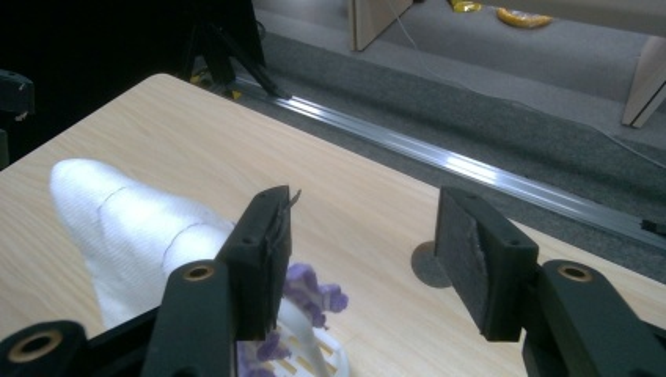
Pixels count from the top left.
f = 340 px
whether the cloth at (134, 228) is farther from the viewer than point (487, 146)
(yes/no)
No.
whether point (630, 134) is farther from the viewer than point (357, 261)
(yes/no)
Yes.
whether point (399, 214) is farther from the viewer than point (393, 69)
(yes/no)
No.
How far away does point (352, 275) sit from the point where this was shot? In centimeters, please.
33.0
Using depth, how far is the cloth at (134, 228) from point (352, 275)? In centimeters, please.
22.6
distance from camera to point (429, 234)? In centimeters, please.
35.1
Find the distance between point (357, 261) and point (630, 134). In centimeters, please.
142.8
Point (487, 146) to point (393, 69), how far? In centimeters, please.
60.4
